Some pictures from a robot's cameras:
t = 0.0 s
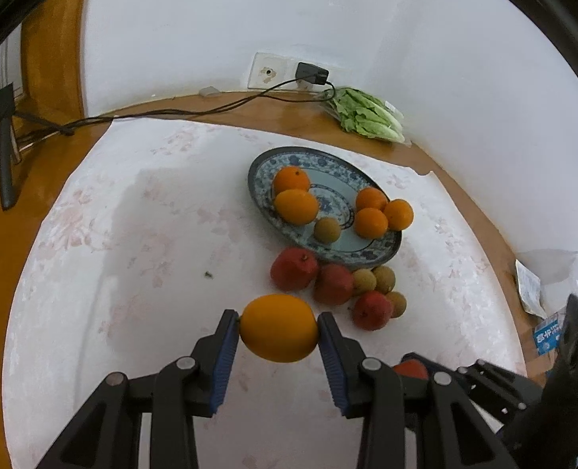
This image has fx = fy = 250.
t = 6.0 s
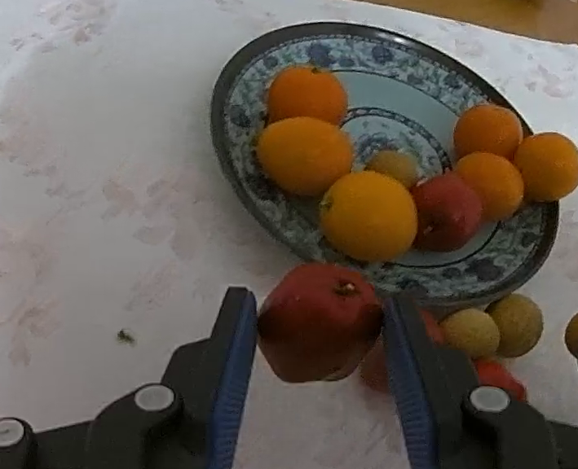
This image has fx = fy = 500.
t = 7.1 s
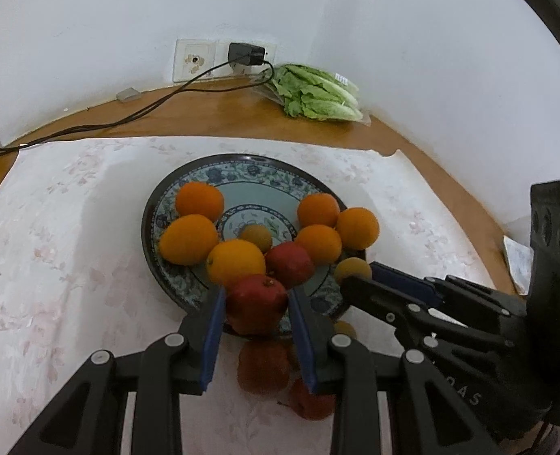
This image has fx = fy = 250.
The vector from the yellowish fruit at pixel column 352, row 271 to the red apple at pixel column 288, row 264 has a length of four centimetres.
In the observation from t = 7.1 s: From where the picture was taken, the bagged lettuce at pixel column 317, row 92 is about forty centimetres away.
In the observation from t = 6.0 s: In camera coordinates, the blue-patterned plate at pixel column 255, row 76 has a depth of twenty-four centimetres.
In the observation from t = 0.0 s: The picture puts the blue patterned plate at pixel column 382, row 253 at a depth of twenty-three centimetres.
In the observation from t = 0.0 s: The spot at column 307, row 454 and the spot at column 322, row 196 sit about twenty-four centimetres from each other.
